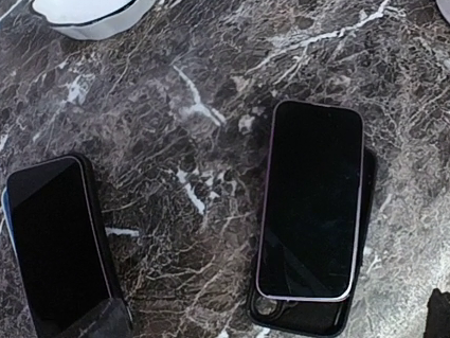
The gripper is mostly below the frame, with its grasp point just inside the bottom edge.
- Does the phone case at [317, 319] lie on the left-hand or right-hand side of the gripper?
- right
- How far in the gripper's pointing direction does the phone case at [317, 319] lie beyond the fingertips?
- approximately 10.3 centimeters
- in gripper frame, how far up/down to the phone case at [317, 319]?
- 14.1 centimeters down
